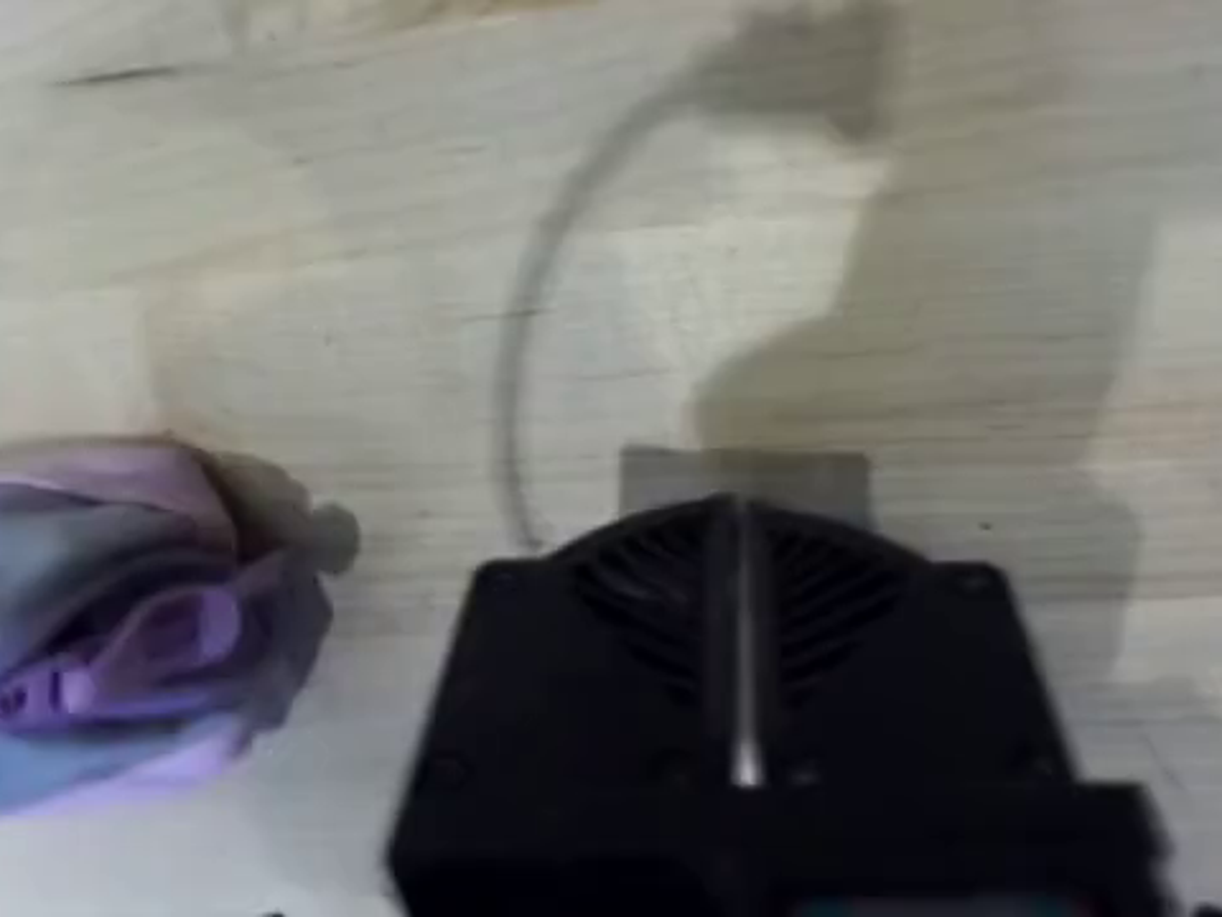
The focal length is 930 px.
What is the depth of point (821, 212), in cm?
19.2
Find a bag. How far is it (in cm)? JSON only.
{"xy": [113, 640], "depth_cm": 18.3}
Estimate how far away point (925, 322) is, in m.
0.195
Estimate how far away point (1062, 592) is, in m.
0.206
